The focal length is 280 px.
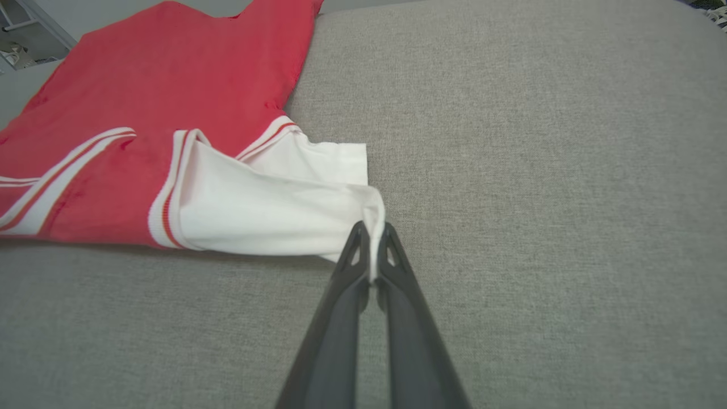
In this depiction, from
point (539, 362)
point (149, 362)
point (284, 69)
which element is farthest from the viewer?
point (284, 69)

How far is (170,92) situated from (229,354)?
21.1cm

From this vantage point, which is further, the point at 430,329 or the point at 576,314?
the point at 576,314

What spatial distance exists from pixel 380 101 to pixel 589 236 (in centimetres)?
15.0

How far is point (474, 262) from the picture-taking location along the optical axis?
0.467ft

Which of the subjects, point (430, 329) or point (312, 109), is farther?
point (312, 109)

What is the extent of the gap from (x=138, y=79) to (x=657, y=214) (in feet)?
1.279

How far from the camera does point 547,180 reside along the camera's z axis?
0.514 ft

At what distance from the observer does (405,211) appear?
0.522 feet

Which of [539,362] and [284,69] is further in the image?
[284,69]

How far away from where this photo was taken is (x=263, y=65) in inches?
8.76

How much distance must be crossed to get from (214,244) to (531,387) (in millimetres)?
159

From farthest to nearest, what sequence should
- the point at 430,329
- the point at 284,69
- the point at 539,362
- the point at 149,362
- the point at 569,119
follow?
the point at 284,69, the point at 569,119, the point at 149,362, the point at 539,362, the point at 430,329

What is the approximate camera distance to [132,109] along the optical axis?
0.728 feet

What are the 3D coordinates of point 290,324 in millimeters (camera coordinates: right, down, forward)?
(-37, 62, 143)

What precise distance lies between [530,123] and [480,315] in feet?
0.409

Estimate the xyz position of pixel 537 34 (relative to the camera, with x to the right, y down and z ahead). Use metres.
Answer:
(0.141, -0.136, 0.218)

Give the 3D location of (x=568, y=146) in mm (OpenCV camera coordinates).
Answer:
(124, -34, 165)

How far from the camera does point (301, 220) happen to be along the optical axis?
130mm

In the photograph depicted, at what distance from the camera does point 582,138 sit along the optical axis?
0.548 ft

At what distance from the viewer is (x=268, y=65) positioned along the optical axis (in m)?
0.221

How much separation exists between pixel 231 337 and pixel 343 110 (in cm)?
15.9

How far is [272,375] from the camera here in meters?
0.135
